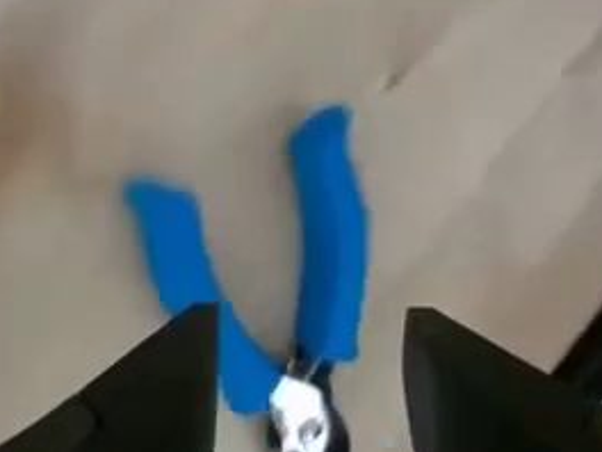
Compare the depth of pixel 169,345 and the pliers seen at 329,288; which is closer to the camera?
Pixel 169,345 is in front.
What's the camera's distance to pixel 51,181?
That's 0.19 m.
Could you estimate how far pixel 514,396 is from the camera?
Its depth is about 0.08 m.
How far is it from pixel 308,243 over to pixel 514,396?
My estimate is 0.15 m.
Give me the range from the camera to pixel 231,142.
Estimated at 0.21 m.
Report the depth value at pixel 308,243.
0.23 m, roughly.
